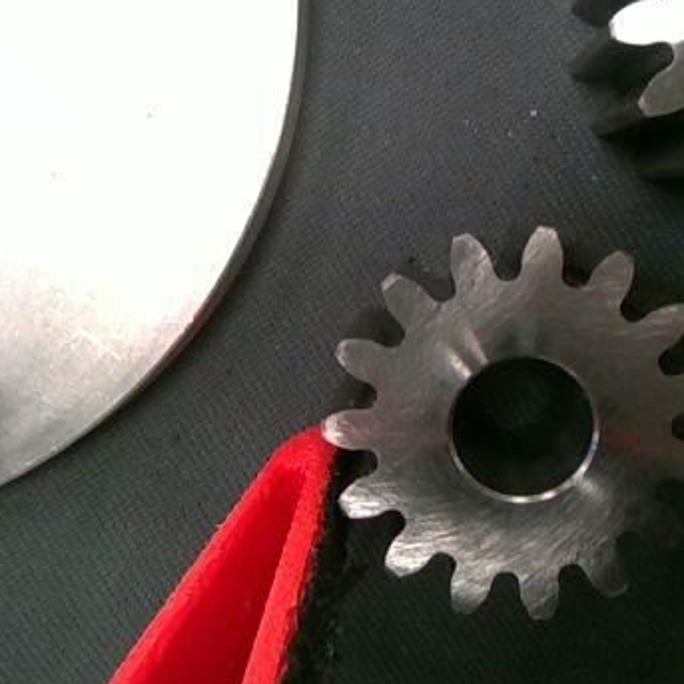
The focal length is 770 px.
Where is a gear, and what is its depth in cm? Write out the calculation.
Location: (499, 527)
Edges: (388, 565), (621, 313)
Apparent size = sqrt((621 - 388)^2 + (565 - 313)^2) = 343 px
Actual size ≈ 3.6 cm
Distance = focal length * actual size / apparent size = 770 * 3.6 / 343 = 8.1 cm
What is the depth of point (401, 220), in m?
0.102
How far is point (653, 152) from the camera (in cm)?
9.6
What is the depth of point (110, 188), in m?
0.095
